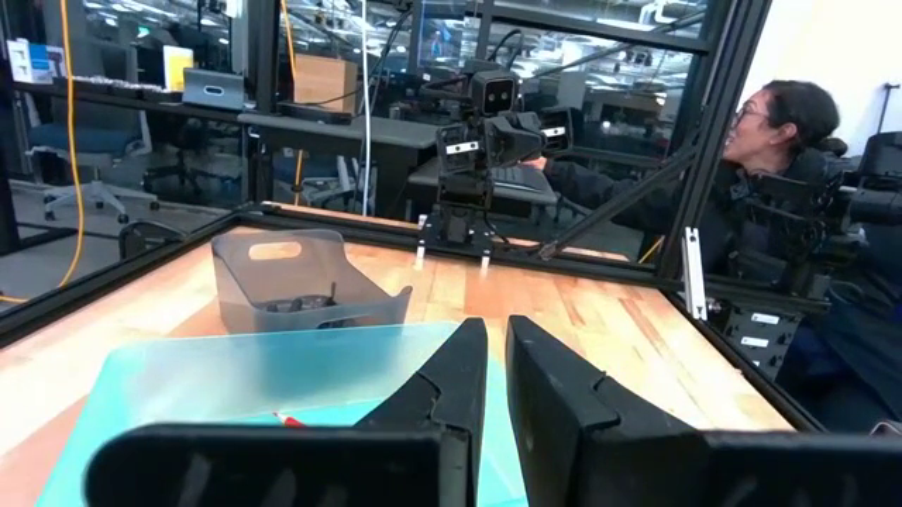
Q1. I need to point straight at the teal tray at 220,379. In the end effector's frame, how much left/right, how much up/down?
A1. 17.8 centimetres to the left, then 13.6 centimetres down

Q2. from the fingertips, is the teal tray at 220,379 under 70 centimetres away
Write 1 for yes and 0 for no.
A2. 1

